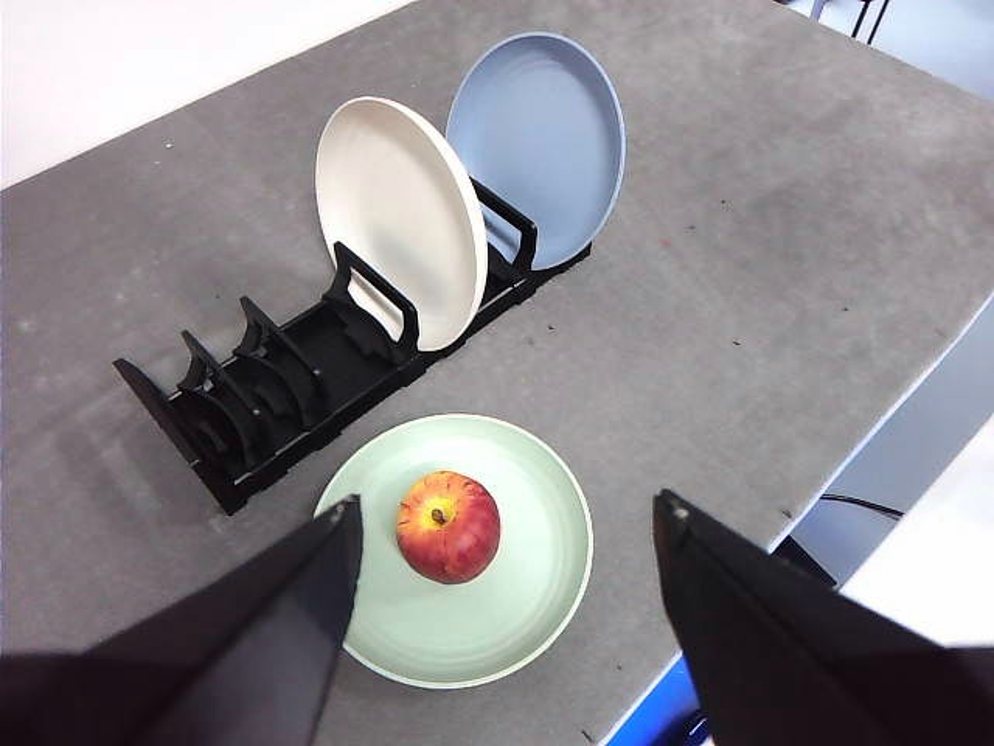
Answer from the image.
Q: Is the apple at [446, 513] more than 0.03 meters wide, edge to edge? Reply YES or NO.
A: YES
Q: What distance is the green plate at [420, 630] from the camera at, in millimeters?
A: 483 millimeters
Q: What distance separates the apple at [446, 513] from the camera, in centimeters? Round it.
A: 47 centimeters
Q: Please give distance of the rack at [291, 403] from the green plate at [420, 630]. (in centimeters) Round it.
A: 21 centimeters
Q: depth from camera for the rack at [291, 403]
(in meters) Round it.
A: 0.57 meters
